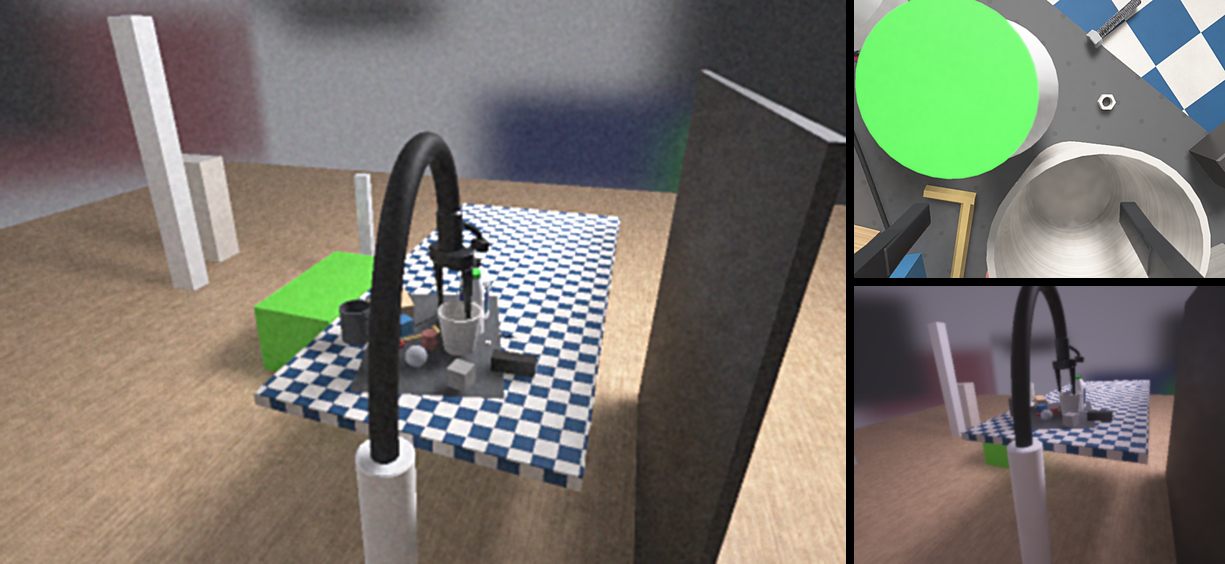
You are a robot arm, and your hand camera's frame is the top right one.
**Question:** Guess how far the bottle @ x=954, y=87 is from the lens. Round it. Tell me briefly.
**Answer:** The distance from the camera to the bottle @ x=954, y=87 is 2 inches.

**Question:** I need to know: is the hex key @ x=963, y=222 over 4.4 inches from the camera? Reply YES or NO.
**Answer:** YES

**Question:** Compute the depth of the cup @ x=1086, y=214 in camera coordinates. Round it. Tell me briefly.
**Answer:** The distance from the camera to the cup @ x=1086, y=214 is 8 inches.

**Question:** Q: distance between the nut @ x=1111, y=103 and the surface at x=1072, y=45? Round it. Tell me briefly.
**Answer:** The 3D distance between the nut @ x=1111, y=103 and the surface at x=1072, y=45 comes to 2 inches.

